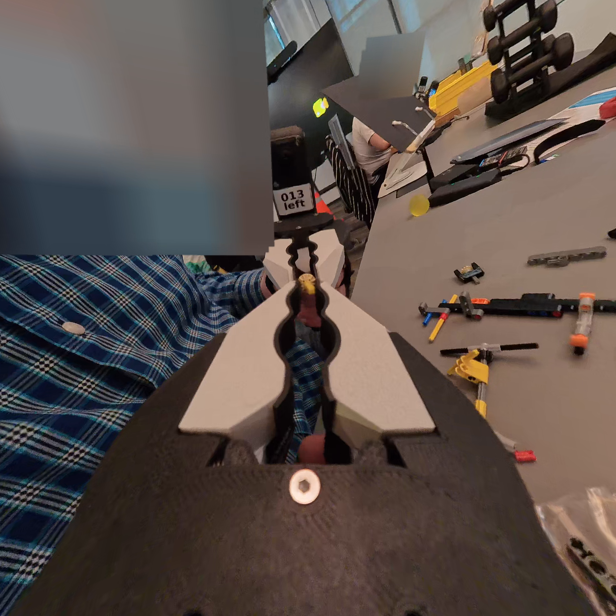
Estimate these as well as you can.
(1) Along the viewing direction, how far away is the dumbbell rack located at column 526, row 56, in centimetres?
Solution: ~79.6 centimetres.
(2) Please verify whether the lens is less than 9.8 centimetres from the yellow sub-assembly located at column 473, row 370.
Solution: No.
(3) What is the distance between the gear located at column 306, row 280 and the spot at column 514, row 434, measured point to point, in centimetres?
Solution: ~17.2 centimetres.
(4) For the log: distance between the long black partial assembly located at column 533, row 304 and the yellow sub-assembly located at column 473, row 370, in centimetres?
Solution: ~9.0 centimetres.
